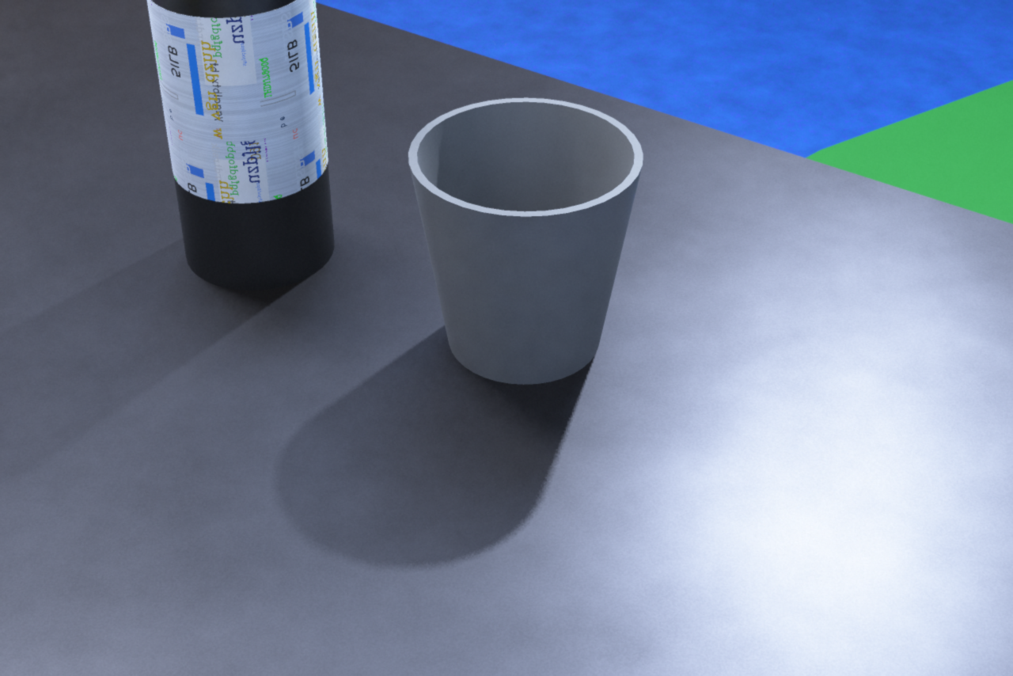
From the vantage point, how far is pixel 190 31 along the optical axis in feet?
1.755

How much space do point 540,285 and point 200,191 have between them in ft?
0.474

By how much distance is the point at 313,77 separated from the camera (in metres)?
0.566

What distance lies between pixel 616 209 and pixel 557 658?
0.497ft

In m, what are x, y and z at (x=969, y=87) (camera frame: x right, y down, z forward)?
(0.696, -0.376, 2.302)

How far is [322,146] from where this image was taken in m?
0.588

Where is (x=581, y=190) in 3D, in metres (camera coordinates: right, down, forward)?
(0.028, -0.054, 0.565)

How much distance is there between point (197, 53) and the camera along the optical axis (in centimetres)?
53.9

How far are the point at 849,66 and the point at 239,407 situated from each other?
1.970 m

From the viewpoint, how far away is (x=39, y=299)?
0.594m

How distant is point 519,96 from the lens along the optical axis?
72.7 centimetres

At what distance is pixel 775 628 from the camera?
459mm

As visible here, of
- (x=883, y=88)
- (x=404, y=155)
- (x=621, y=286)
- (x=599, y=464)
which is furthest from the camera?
(x=883, y=88)

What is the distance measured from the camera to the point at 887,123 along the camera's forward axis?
2214 millimetres

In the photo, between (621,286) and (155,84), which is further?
(155,84)

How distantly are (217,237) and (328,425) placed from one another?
0.326 ft

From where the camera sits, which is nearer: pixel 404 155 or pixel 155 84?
pixel 404 155
